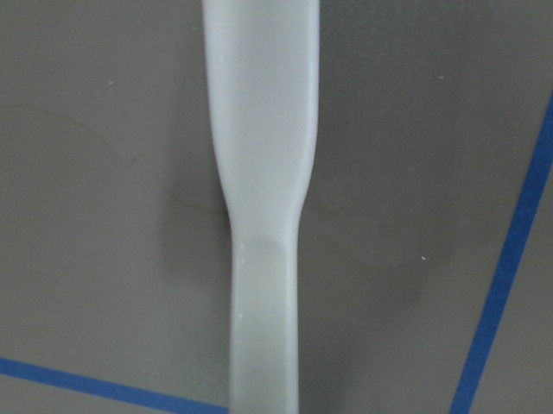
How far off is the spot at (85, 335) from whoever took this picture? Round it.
About 22 centimeters

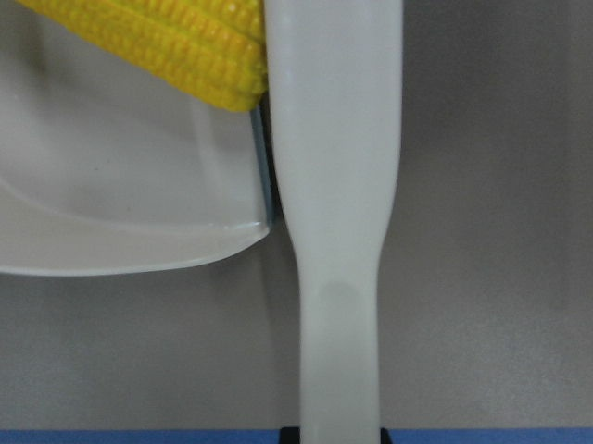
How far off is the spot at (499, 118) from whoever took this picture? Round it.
About 18 centimeters

